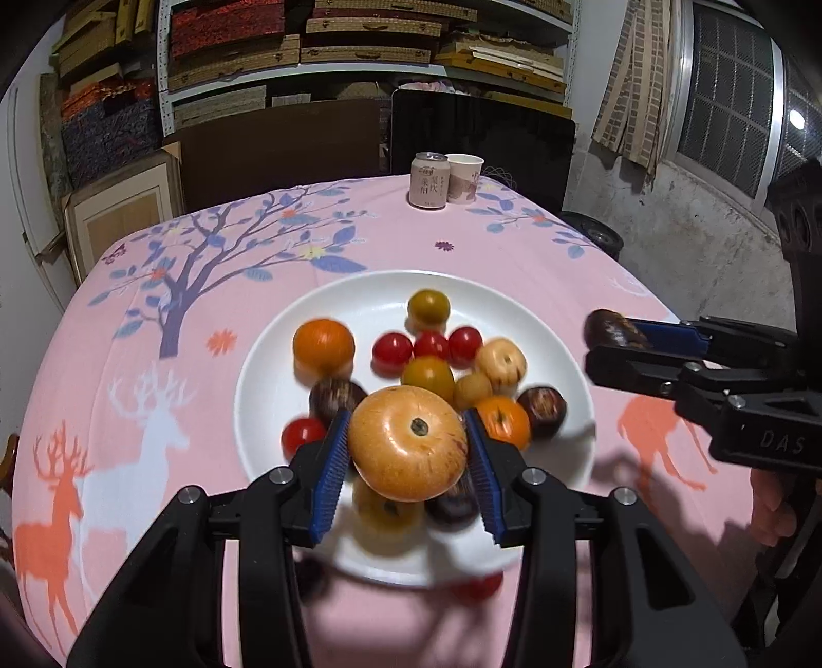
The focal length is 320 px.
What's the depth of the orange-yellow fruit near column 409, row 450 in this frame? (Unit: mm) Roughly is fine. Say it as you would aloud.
ninety-six millimetres
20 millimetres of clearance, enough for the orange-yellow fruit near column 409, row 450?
no
